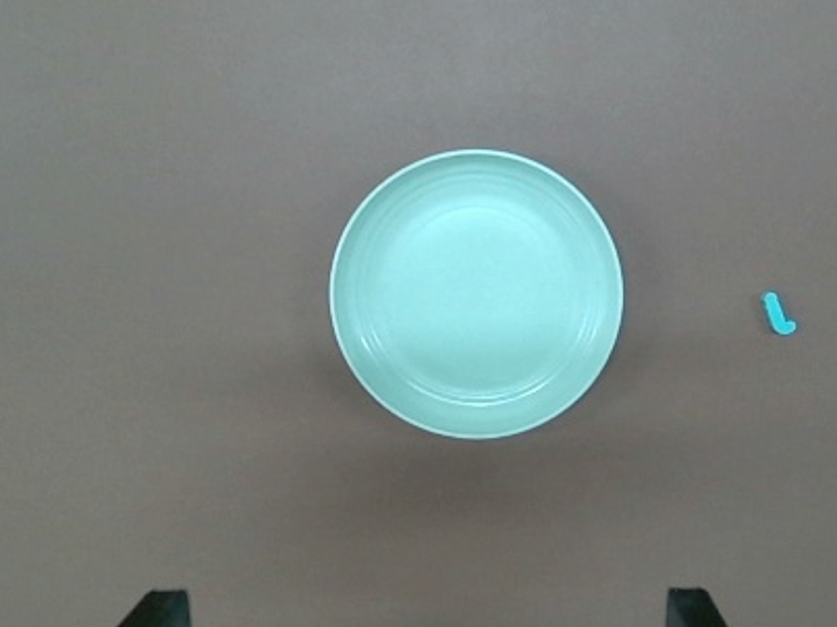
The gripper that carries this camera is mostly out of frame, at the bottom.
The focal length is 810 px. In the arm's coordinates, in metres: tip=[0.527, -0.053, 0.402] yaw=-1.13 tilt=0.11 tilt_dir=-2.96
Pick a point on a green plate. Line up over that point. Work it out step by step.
Green plate: at (478, 277)
Going straight down, the gripper lands at: (483, 278)
Offset right in the image ≈ -0.003 m
Offset up in the image ≈ 0.000 m
Image right, in the arm's axes = (cos(yaw), sin(yaw)) = (cos(-1.13), sin(-1.13)) = (0.427, -0.904)
Image up, in the arm's axes = (-sin(yaw), cos(yaw)) = (0.904, 0.427)
Move = offset right × image right + offset up × image up = -0.003 × (0.427, -0.904) + 0.000 × (0.904, 0.427) = (-0.001, 0.003) m
Goal = tip + move = (0.527, -0.053) + (-0.001, 0.003) = (0.526, -0.050) m
Length of the move = √((-0.001)² + 0.003²) = 0.003 m
Already lined up (within 0.02 m)? 0.003 < 0.02, so yes
